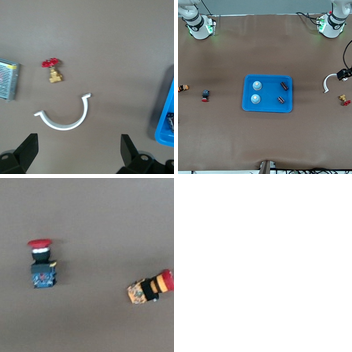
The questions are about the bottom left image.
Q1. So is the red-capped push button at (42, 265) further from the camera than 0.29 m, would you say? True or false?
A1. True

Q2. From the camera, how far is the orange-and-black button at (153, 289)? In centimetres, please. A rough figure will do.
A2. Around 55 cm

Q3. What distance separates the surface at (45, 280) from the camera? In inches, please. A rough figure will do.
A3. Around 23 in

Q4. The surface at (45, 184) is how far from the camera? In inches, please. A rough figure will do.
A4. Around 23 in

